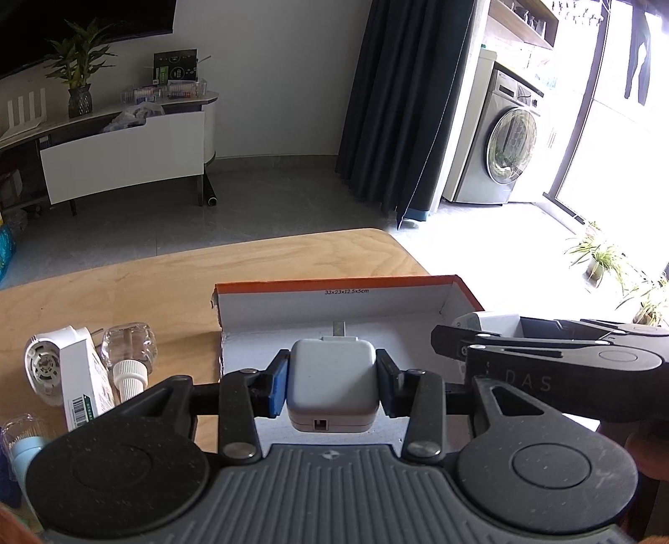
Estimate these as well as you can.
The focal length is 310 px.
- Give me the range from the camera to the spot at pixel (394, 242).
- Close to 41.9 cm.
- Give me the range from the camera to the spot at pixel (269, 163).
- Close to 149.9 cm.
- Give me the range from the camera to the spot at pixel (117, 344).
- Close to 19.4 cm.
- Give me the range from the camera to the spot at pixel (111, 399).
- Close to 16.3 cm.
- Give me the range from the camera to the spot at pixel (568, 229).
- Close to 187.7 cm.
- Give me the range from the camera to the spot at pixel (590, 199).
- Close to 176.4 cm.
